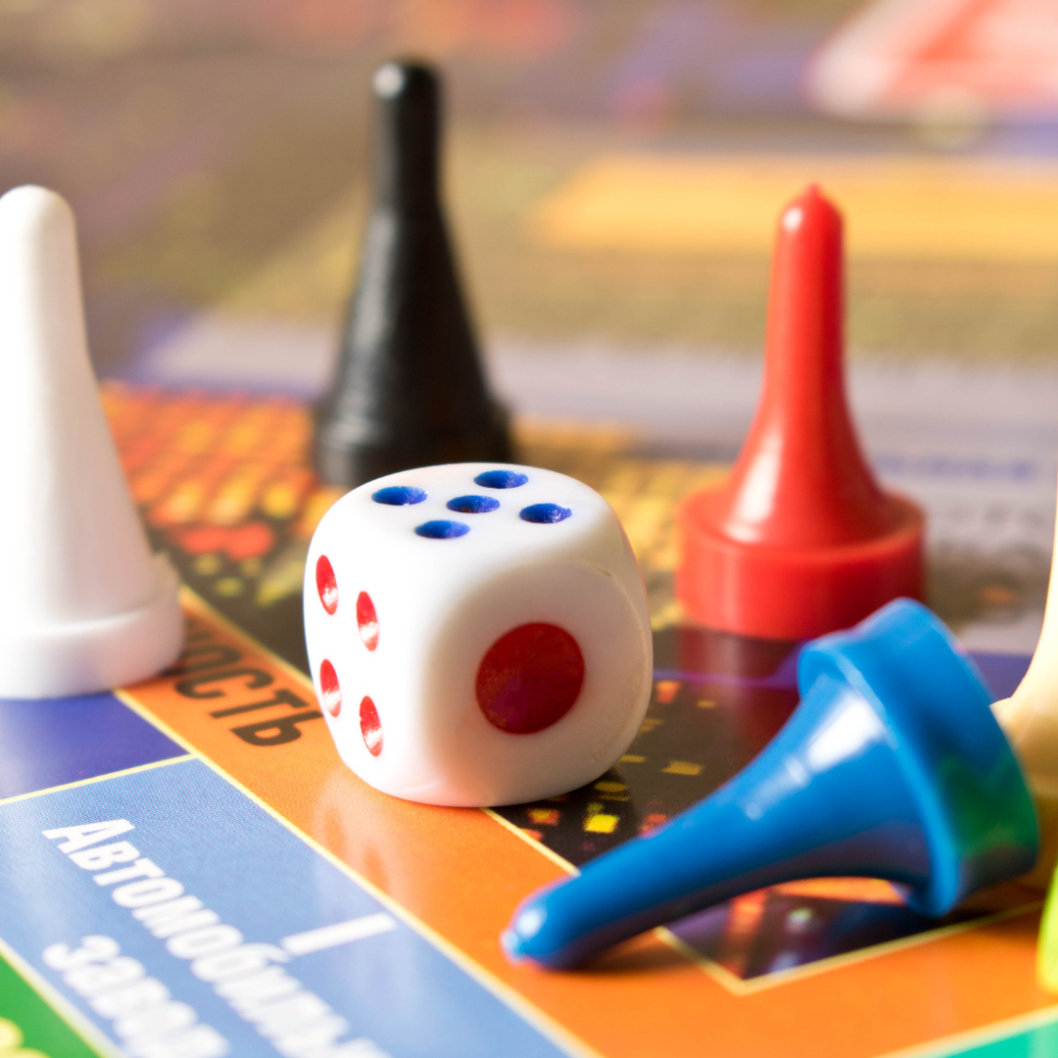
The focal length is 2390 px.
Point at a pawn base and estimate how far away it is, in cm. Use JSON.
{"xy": [793, 576], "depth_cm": 12.6}
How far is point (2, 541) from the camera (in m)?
0.120
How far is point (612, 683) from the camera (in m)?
0.109
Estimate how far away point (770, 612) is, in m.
0.127
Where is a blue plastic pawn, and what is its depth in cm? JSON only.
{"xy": [824, 797], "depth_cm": 9.8}
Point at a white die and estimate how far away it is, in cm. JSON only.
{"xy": [476, 635], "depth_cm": 10.5}
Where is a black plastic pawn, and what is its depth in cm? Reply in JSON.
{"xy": [408, 316], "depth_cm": 14.6}
